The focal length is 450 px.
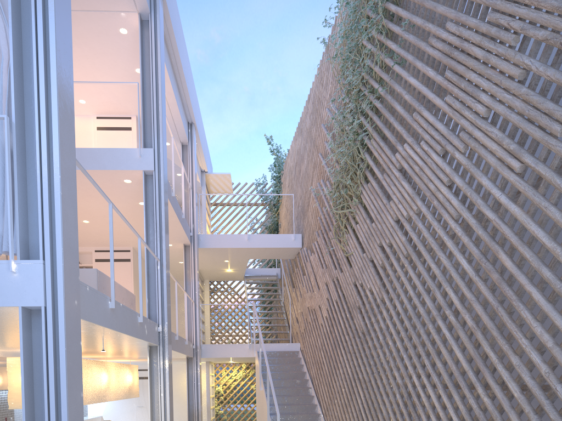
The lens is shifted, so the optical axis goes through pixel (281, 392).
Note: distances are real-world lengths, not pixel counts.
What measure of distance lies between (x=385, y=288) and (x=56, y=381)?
221cm

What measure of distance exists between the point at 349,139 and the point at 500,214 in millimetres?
1819

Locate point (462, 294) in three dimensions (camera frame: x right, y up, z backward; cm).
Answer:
(85, 46, -212)

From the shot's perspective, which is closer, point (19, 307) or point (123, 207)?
point (19, 307)

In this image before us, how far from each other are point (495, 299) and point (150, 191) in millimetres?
2798

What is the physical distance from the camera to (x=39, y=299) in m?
1.61

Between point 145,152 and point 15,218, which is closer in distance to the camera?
point 15,218

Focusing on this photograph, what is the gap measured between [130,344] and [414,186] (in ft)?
7.15

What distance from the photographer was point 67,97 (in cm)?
168

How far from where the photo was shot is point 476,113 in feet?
6.27

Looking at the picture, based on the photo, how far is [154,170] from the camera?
3.44 m

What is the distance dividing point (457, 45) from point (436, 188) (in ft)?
1.91

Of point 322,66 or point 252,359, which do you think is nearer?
point 322,66

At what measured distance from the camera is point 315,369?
15.7ft

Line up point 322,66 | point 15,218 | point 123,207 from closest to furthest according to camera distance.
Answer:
point 15,218 < point 123,207 < point 322,66

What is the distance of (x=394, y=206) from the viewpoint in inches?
107

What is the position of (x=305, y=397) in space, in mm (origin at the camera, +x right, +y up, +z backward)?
(262, -61, -4738)

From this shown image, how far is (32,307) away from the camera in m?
1.64

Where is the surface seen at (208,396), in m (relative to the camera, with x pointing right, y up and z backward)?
(-1.06, -0.06, -6.55)

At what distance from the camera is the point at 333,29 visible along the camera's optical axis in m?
4.11

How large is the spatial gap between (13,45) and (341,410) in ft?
10.0

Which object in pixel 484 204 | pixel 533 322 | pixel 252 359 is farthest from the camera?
pixel 252 359

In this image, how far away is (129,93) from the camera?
14.3 feet
